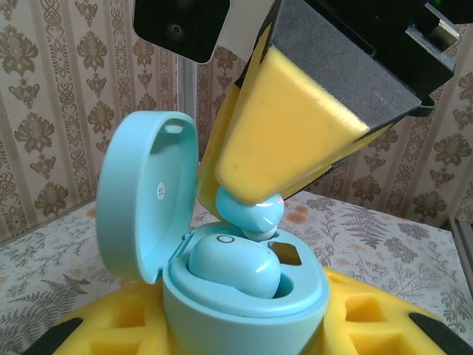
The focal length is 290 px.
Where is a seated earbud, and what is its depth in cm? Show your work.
Pixel: (235, 265)
Endpoints: (193, 248), (280, 278)
Size in the image = √((280 - 193)² + (278 - 248)²) = 92 px
Physical size ≈ 1.9 cm
Distance from the camera = focal length · physical size / size in the image = 290 · 1.9 / 92 = 6.0 cm
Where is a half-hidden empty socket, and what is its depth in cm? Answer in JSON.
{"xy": [284, 253], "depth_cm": 7.9}
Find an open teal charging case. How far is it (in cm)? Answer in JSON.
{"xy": [299, 294], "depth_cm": 5.7}
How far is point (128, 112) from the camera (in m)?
0.695
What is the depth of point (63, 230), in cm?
52.0
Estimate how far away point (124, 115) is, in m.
0.685
